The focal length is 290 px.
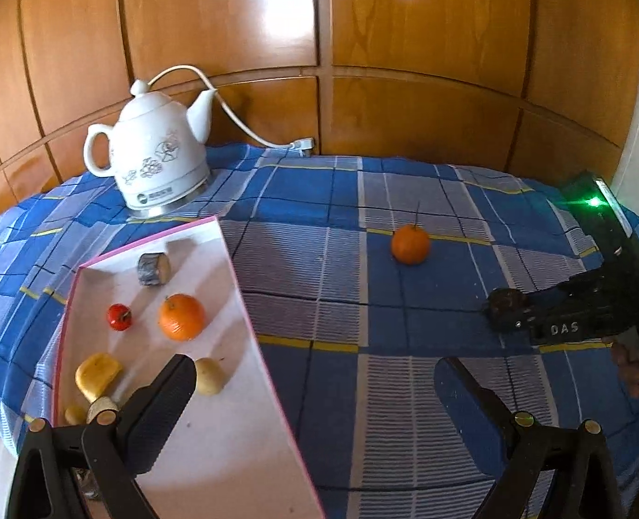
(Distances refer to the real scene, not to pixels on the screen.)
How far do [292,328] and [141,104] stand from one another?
14.28 inches

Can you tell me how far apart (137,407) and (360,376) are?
0.17 metres

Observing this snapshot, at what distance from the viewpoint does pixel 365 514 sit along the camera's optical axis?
0.12 meters

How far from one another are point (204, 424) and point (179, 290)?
0.456ft

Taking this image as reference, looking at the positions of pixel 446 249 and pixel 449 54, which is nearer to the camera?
pixel 446 249

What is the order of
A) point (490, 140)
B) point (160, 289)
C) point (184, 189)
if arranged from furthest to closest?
1. point (490, 140)
2. point (184, 189)
3. point (160, 289)

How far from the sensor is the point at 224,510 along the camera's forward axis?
0.393 ft

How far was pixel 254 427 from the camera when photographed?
166 millimetres

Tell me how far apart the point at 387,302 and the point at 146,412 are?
222 mm

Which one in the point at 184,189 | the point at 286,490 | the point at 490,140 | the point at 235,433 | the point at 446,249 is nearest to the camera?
the point at 286,490

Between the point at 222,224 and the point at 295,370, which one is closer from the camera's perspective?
the point at 295,370

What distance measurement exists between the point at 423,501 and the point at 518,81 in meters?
0.63

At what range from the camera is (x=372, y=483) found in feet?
0.45

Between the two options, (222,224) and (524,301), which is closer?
(524,301)

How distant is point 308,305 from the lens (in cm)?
25.1

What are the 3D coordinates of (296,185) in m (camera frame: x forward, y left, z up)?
(0.404, 0.034, 0.107)

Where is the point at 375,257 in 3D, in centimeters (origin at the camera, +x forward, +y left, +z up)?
(29.9, -6.0, 0.2)

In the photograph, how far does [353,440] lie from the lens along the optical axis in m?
0.16

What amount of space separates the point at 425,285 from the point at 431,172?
256 mm

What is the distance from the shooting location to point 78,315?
0.716 ft

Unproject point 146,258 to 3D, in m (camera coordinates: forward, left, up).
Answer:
(0.249, 0.174, 0.003)

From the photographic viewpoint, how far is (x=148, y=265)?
245 mm

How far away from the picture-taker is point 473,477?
131 mm
